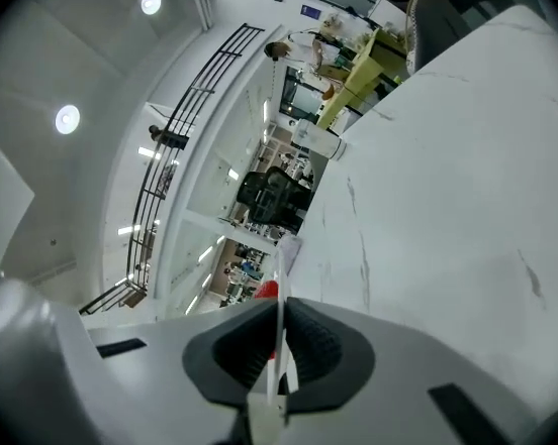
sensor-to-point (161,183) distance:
309cm
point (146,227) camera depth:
318cm
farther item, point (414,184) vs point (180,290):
point (180,290)
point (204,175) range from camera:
321cm
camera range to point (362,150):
37cm
